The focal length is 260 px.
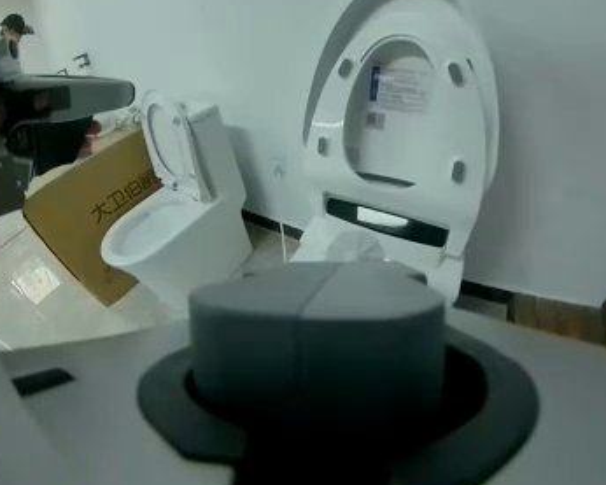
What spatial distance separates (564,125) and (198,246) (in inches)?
46.44

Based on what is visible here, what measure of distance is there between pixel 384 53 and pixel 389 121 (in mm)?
149

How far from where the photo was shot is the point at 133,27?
91.3 centimetres

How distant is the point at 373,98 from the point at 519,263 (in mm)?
694

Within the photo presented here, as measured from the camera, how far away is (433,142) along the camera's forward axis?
471 mm

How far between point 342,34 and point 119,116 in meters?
1.131

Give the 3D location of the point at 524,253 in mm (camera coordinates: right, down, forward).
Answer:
(665, 70, 661)

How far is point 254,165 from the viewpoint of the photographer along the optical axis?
1.076 meters

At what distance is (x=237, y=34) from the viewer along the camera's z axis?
0.664 meters

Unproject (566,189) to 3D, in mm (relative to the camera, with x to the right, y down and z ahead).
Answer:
(648, -88, 463)

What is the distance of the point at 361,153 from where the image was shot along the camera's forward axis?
0.581 meters

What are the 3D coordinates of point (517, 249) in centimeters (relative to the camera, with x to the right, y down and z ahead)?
(64.2, 5.7, 66.7)

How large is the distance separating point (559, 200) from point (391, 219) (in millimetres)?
459

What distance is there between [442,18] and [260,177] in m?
0.915

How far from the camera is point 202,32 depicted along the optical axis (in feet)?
2.395

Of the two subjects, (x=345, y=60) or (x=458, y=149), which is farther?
(x=345, y=60)

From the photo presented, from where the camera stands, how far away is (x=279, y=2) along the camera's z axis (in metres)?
0.522

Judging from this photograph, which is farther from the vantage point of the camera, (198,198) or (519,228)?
(198,198)

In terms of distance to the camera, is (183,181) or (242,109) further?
(183,181)

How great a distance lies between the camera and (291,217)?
3.936 feet

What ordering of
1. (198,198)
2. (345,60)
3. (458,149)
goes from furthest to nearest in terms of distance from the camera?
(198,198)
(345,60)
(458,149)

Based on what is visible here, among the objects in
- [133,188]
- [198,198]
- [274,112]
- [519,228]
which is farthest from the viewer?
[133,188]

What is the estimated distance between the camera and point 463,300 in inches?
35.91
